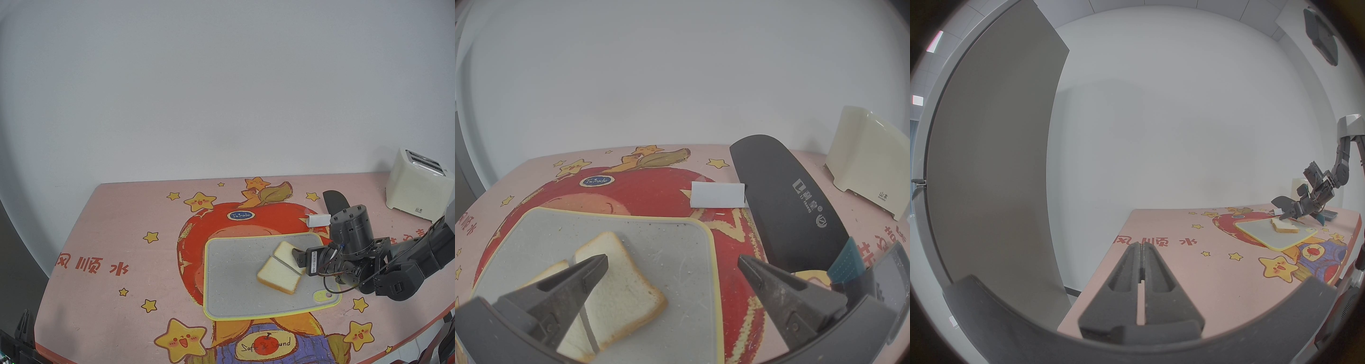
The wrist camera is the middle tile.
Which is nearer to us in this shot, the knife located at (787, 202) or the spot at pixel (718, 208)?
(1) the knife located at (787, 202) (2) the spot at pixel (718, 208)
1
How far into the scene is the spot at pixel (602, 89), counting from the camera?
(1) 0.277 m (2) 0.151 m (3) 0.507 m (4) 0.082 m
1
I want to know how far the cut bread located at (625, 289) is from the camera.
(1) 0.080 m (2) 0.147 m (3) 0.269 m
1
Give the depth of the spot at pixel (765, 130) relative to the camera.
(1) 0.516 m (2) 0.336 m
2
Is the spot at pixel (705, 189) in excess of 0.3 m from the lens?
(1) Yes (2) No
2
